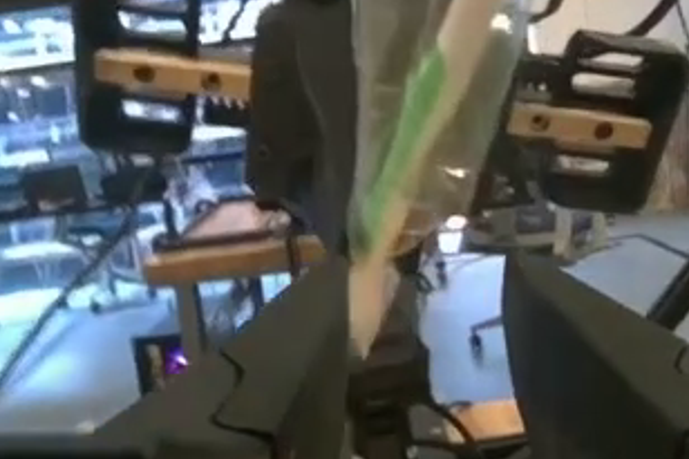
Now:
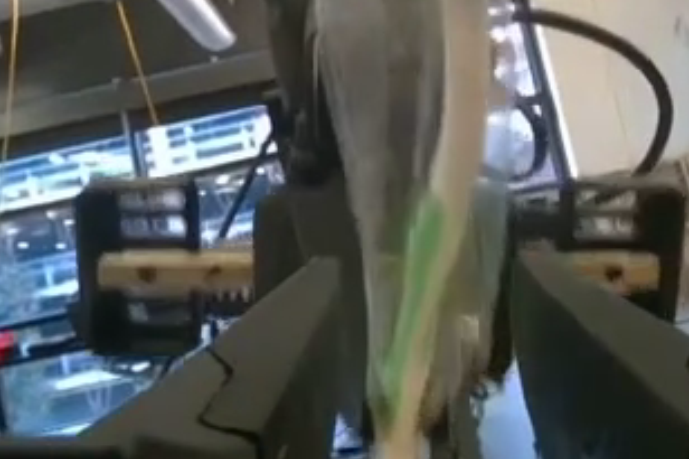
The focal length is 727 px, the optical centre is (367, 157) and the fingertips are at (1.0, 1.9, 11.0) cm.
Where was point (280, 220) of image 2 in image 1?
[282, 38]
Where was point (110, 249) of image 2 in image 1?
[107, 45]
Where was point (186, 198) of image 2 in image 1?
[187, 2]
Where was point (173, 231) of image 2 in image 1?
[172, 31]
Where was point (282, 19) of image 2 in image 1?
out of view
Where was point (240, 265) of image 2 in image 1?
[238, 76]
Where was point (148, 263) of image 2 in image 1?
[145, 62]
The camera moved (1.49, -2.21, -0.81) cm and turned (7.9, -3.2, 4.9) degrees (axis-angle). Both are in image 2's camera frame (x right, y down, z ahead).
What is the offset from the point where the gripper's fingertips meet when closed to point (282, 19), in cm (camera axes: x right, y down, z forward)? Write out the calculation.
Match in image 1: out of view, so can't triangulate
Depth ≈ 28.8 cm
Right of the camera = (x − centre x) × depth ÷ focal length = (282 − 367) × 28.8 ÷ 727 = -3.4 cm
Down from the camera = (y − centre y) × depth ÷ focal length = (19 − 157) × 28.8 ÷ 727 = -5.5 cm
From the fingertips = (right, down, depth) − fingertips = (-3.4, -5.5, 28.8) − (1.0, 1.9, 11.0) = (-4.4, -7.4, 17.8) cm
Is that point where the fingertips would close? no
